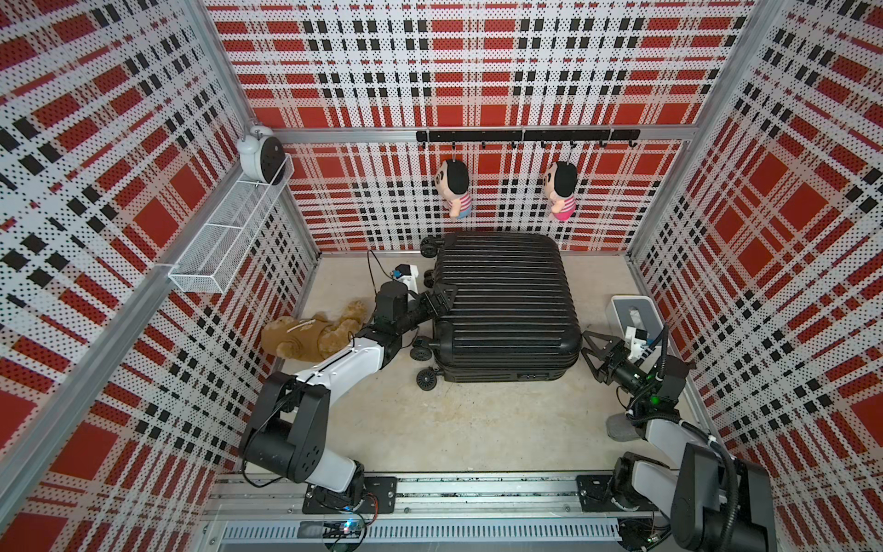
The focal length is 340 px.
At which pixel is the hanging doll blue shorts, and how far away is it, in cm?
(452, 176), 93.8 cm
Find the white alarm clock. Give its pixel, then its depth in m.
(263, 157), 0.789 m
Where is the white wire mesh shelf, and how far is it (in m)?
(213, 260), 0.704 m
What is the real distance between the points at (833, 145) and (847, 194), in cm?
9.6
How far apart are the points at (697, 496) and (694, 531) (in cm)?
3.9
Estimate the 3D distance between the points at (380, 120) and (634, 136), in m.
0.685
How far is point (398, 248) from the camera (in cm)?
128.7
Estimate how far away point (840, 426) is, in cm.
59.7
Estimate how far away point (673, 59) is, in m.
0.800
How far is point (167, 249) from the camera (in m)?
0.648
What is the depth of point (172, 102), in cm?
67.2
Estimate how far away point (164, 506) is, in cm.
64.4
